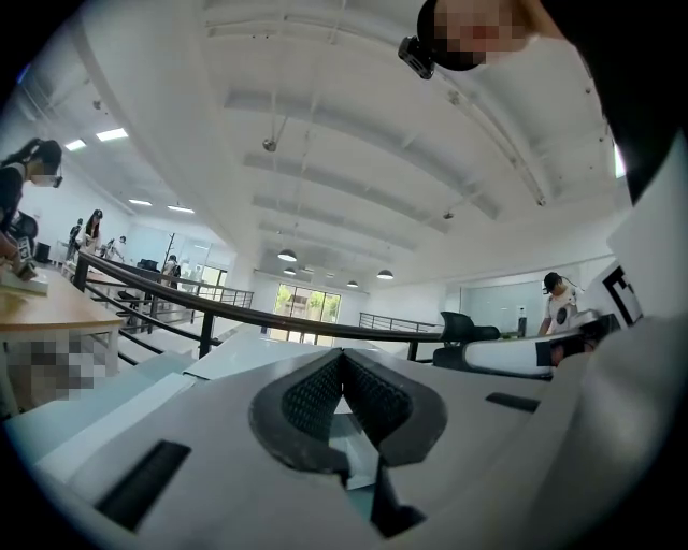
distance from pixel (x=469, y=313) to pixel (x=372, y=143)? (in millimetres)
5966 mm
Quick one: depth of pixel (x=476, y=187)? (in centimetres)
260.5 cm
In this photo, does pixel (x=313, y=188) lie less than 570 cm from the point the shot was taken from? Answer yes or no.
yes
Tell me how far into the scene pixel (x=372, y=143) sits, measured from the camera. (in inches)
82.8 in
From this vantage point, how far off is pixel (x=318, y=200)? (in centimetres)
425.1 cm
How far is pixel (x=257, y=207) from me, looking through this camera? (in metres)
4.512 m
